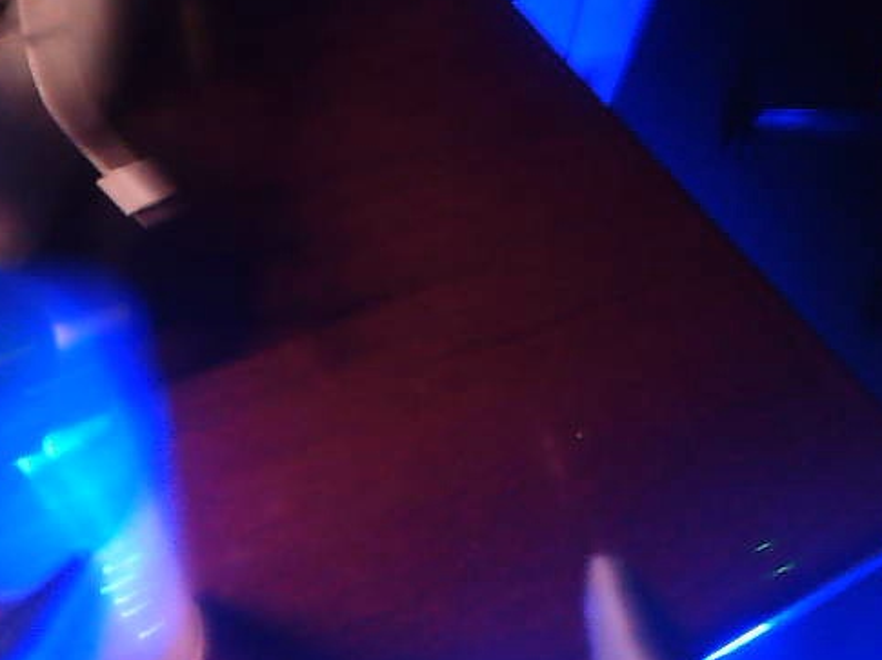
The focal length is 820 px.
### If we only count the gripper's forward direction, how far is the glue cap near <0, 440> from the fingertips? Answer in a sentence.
It's 0.03 meters.

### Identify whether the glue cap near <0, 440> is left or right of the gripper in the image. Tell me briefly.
Hmm, left.

